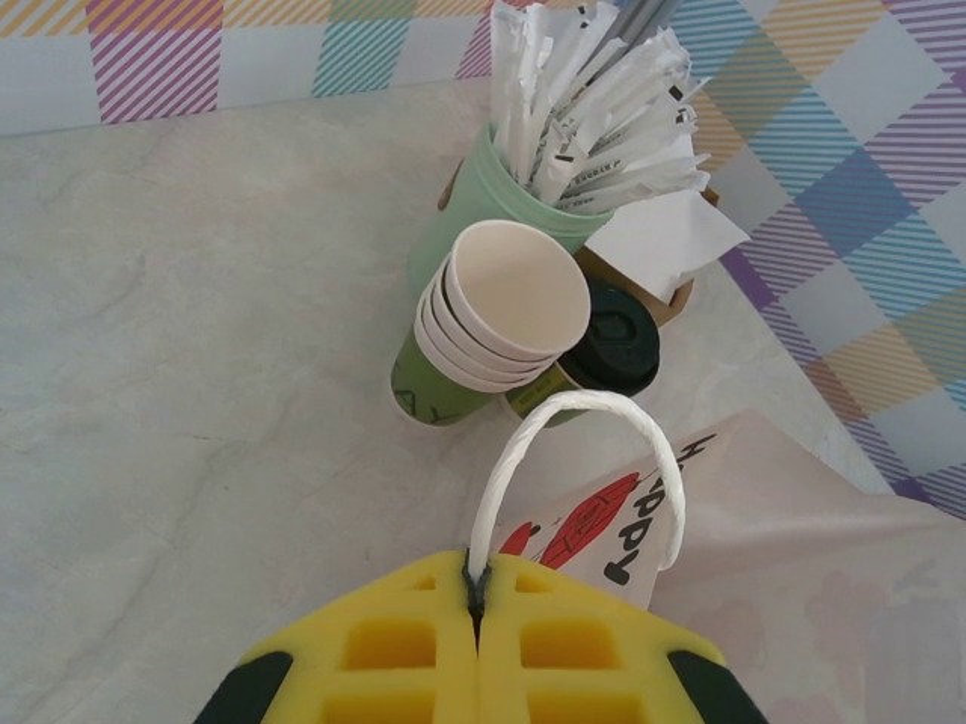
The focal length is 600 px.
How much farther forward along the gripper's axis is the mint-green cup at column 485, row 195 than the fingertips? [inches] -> About 12.8 inches, forward only.
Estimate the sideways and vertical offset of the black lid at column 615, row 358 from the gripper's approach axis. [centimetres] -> The gripper should go 9.1 centimetres right and 9.3 centimetres down.
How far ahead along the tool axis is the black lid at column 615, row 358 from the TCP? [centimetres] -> 28.0 centimetres ahead.
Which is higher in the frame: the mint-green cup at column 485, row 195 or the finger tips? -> The mint-green cup at column 485, row 195 is higher in the frame.
